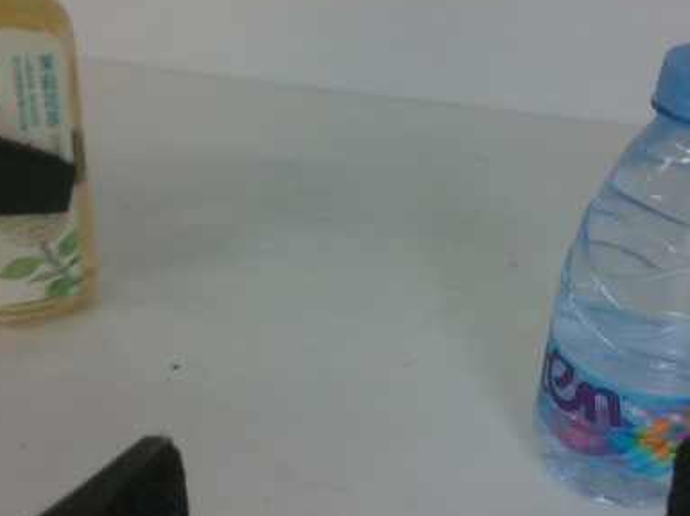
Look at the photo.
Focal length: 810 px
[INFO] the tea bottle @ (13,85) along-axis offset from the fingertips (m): 0.208
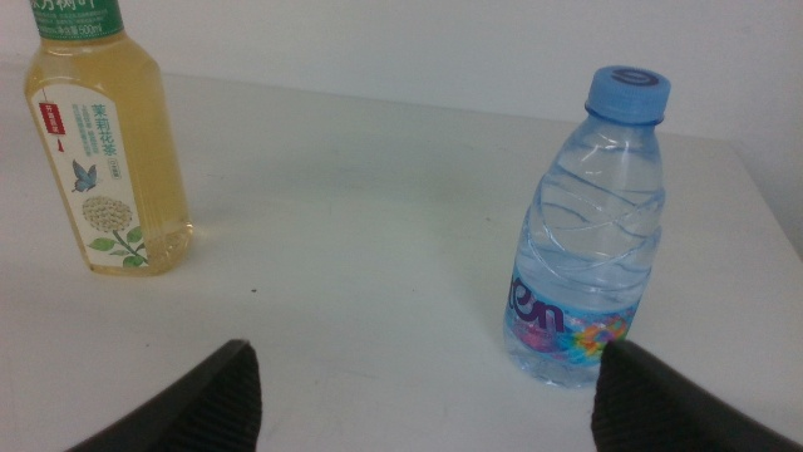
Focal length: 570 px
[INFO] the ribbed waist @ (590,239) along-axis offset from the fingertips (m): 0.129
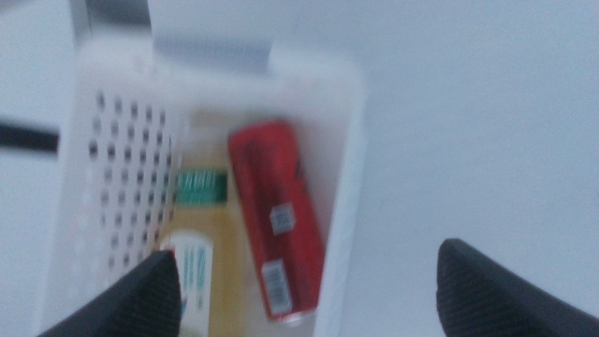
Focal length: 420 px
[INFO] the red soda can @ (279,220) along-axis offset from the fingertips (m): 0.190
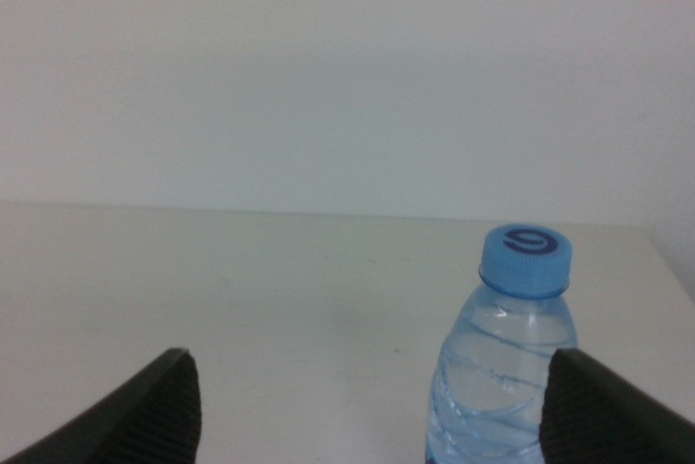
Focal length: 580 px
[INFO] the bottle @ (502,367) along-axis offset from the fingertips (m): 0.076
